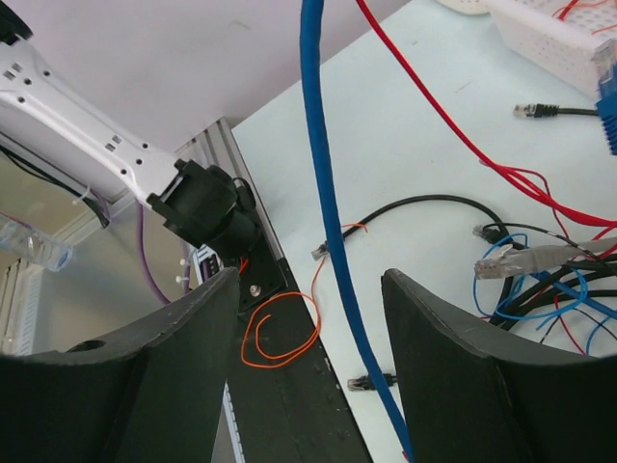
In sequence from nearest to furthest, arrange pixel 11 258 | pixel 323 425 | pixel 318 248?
pixel 323 425
pixel 318 248
pixel 11 258

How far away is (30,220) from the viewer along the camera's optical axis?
2.265 ft

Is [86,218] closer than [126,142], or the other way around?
[126,142]

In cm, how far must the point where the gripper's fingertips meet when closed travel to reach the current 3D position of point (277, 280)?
31.4

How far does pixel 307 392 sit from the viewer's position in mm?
377

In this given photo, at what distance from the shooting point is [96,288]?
0.625 meters

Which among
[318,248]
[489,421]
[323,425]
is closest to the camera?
[489,421]

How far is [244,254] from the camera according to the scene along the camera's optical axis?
1.608 feet

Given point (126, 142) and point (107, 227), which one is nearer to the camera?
point (126, 142)

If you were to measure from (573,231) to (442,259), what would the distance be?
0.118 meters

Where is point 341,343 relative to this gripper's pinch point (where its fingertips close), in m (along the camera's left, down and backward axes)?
(-0.031, 0.096, -0.240)

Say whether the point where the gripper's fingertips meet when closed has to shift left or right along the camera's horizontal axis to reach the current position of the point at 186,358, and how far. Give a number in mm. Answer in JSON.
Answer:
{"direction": "left", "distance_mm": 28}

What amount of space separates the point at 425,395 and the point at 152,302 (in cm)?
53.0

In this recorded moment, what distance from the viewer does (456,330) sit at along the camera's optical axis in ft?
0.276

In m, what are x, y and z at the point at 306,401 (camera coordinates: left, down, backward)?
(0.007, 0.166, -0.373)

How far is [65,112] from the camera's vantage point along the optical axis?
36.1cm

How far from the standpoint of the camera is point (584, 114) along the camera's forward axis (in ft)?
1.281

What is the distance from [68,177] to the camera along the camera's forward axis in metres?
0.670

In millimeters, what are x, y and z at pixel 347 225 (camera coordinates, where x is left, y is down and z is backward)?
(-42, -11, -454)

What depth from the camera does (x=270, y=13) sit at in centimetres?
61.8

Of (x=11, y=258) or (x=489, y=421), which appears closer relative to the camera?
(x=489, y=421)

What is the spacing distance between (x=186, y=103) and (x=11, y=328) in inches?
20.32

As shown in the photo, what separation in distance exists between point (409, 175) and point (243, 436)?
0.343 metres

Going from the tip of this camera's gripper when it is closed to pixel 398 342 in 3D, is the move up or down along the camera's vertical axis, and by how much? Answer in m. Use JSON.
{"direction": "down", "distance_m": 0.018}

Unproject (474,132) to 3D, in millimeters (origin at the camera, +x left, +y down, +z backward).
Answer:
(-192, -120, -444)

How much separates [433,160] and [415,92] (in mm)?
130

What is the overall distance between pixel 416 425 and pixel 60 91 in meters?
0.423
